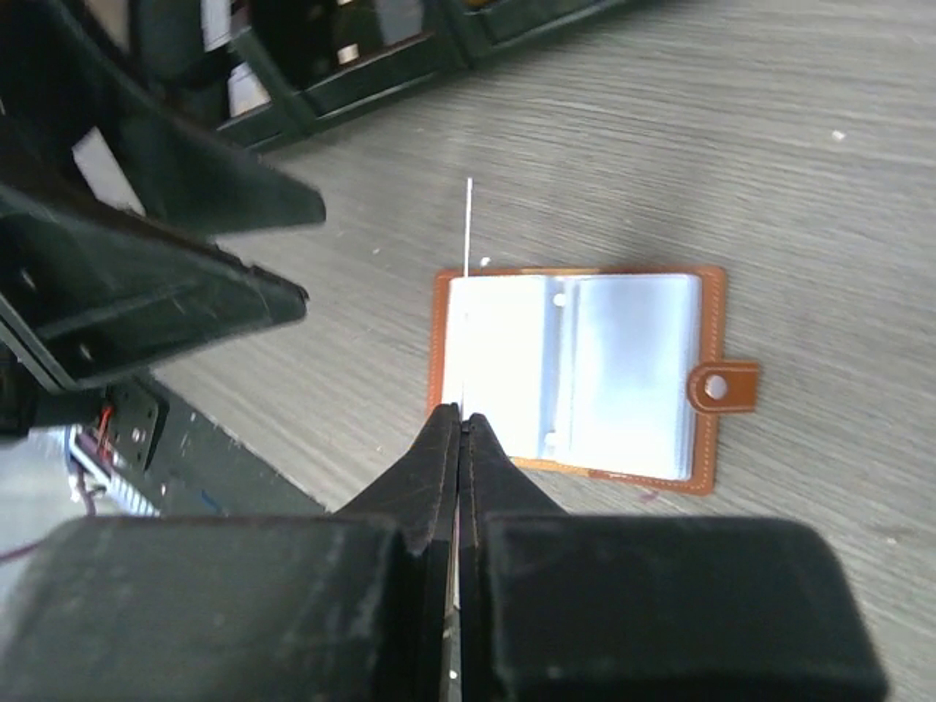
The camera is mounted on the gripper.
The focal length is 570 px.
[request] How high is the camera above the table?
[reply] 0.277 metres
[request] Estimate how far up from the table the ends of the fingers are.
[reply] 0.151 metres
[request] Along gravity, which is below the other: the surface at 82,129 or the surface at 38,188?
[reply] The surface at 82,129
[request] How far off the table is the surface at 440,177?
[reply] 0.000 metres
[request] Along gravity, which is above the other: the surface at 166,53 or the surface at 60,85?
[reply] The surface at 60,85
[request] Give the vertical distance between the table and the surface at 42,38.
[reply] 0.188 metres
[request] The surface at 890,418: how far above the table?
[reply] 0.000 metres
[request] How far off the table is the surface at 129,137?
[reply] 0.159 metres
